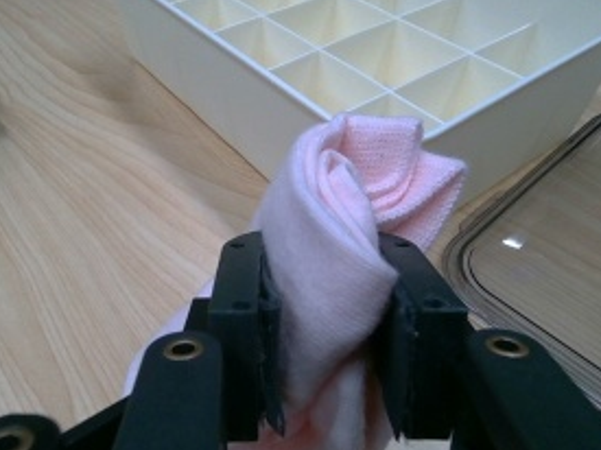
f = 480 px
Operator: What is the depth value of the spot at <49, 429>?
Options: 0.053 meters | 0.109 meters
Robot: 0.053 meters
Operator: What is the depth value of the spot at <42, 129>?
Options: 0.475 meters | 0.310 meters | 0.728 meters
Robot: 0.310 meters
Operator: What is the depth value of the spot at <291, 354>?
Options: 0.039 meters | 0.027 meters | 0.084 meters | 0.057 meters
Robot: 0.084 meters
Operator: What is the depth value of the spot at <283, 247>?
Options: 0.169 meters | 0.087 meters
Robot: 0.087 meters
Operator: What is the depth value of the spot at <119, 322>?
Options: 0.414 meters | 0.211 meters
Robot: 0.211 meters
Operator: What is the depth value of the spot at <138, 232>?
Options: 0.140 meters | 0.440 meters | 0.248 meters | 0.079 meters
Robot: 0.248 meters
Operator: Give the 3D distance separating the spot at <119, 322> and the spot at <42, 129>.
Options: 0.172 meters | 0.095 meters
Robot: 0.172 meters
